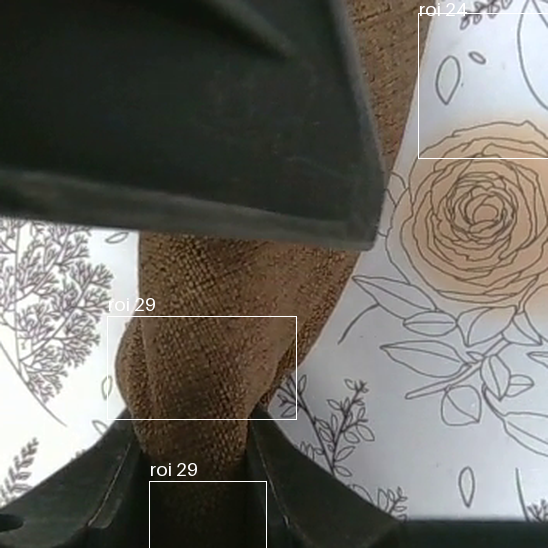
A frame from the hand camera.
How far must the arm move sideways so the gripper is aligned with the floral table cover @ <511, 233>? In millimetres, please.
right: 67mm

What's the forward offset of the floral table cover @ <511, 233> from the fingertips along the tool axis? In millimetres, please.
17mm

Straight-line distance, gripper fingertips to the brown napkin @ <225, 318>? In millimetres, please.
44mm

